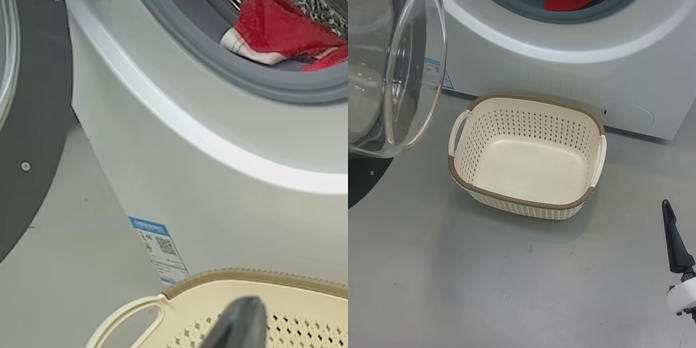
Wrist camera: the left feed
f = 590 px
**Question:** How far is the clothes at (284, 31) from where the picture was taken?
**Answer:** That's 0.560m.

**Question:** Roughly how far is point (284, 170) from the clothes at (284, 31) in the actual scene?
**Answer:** Roughly 0.124m.

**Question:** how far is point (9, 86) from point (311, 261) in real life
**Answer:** It's about 0.290m.

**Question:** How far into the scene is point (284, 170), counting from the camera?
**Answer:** The depth is 0.539m.

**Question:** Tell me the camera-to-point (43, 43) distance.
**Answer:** Approximately 0.564m.

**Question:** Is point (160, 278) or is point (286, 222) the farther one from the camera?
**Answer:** Point (160, 278) lies farther out.

